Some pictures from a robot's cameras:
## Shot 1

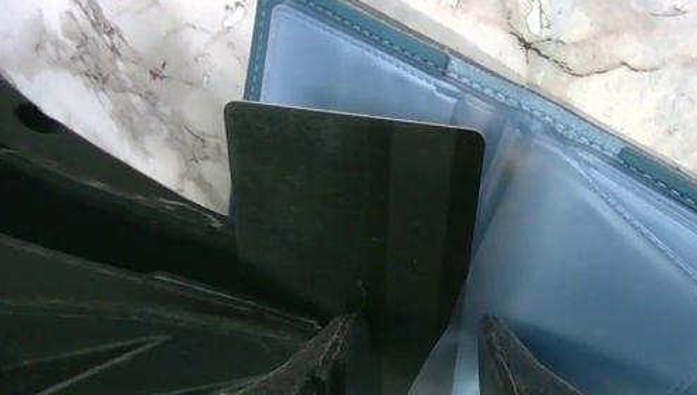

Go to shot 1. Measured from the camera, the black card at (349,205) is 144 mm away.
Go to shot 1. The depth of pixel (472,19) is 136 mm.
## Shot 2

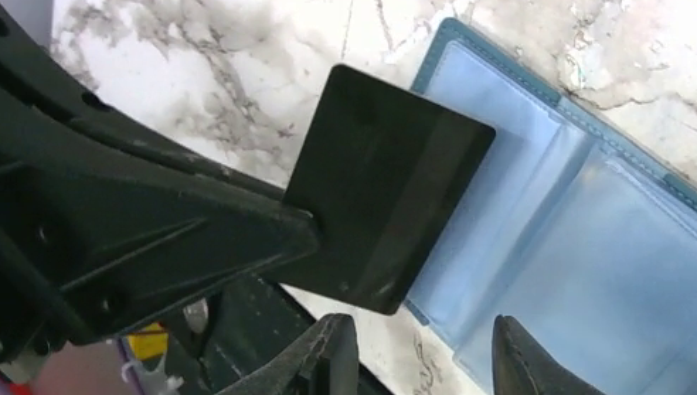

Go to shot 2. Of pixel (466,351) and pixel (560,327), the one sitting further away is pixel (466,351).
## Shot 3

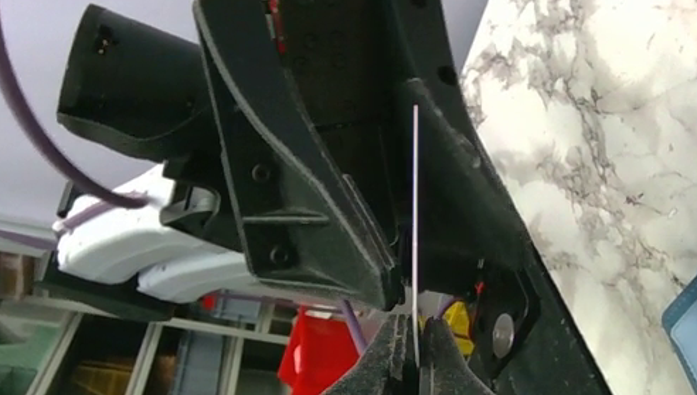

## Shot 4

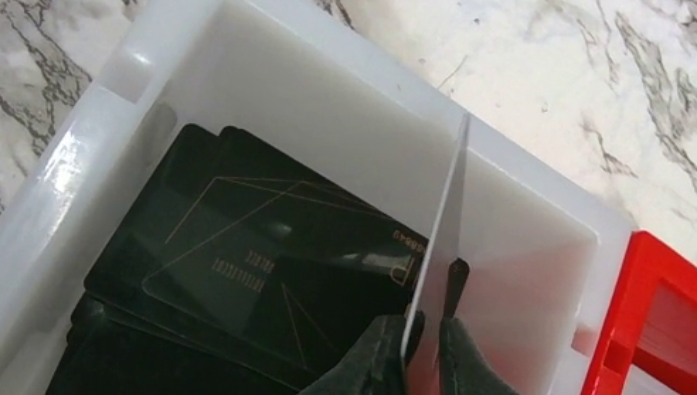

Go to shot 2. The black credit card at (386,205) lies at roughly 205 mm from the camera.
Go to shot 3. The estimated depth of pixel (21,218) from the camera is 748 mm.
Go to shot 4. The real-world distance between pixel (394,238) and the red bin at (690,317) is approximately 90 mm.
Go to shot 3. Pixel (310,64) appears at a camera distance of 233 mm.
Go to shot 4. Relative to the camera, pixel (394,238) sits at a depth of 191 mm.
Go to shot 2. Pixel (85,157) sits 188 mm from the camera.
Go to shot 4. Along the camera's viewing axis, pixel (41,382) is 163 mm out.
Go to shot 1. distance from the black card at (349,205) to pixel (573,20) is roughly 63 mm
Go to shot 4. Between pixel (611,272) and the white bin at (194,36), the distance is 108 mm.
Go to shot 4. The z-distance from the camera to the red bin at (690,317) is 157 mm.
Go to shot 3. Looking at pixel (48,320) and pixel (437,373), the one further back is pixel (48,320).
